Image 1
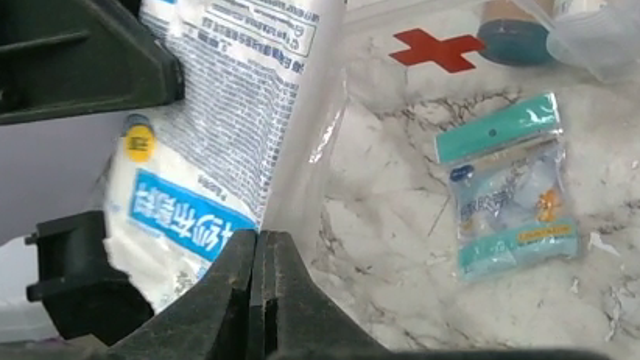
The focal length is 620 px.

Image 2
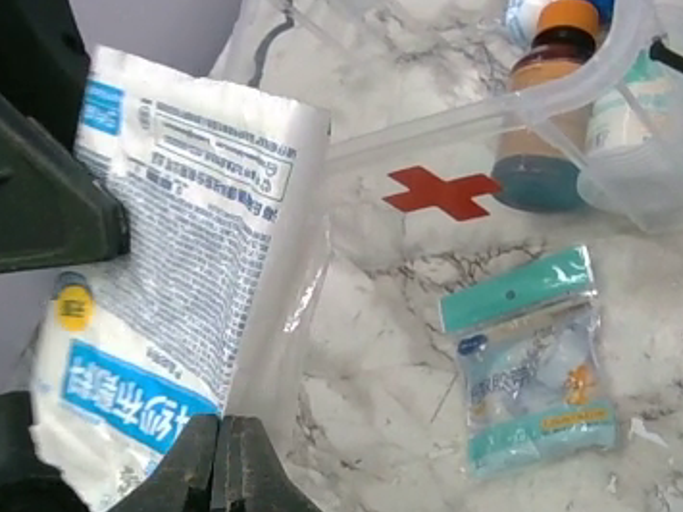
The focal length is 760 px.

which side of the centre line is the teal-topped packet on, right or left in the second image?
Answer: Right
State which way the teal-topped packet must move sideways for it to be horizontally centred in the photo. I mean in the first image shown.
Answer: Left
